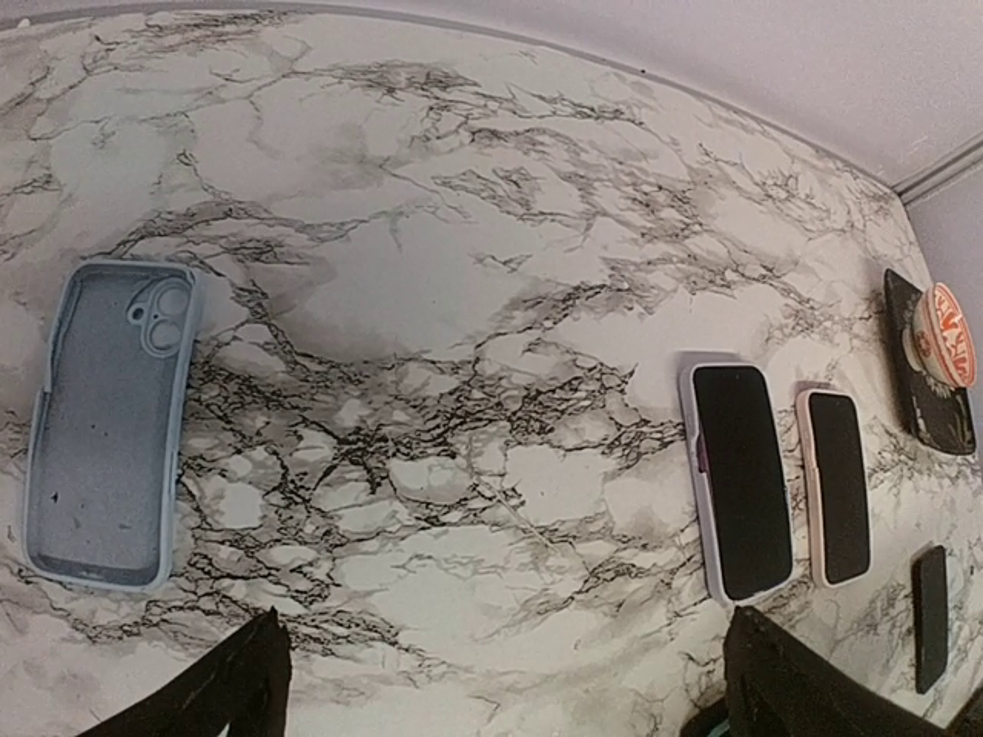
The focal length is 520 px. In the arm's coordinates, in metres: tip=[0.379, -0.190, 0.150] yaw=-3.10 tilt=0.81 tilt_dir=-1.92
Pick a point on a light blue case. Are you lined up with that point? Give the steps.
Light blue case: pixel (111, 399)
Going straight down, the gripper lands at: (391, 585)
Gap right in the image ≈ -0.138 m
Gap up in the image ≈ 0.075 m
Image right, in the arm's axes = (cos(yaw), sin(yaw)) = (cos(-3.10), sin(-3.10)) = (-0.999, -0.042)
Image up, in the arm's axes = (-sin(yaw), cos(yaw)) = (0.042, -0.999)
Move = gap right × image right + gap up × image up = -0.138 × (-0.999, -0.042) + 0.075 × (0.042, -0.999) = (0.141, -0.069) m
New position = tip + move = (0.379, -0.190) + (0.141, -0.069) = (0.520, -0.259) m
Length of the move = √(0.141² + (-0.069)²) = 0.157 m
Lined up (within 0.02 m)? 0.157 ≥ 0.02, so no
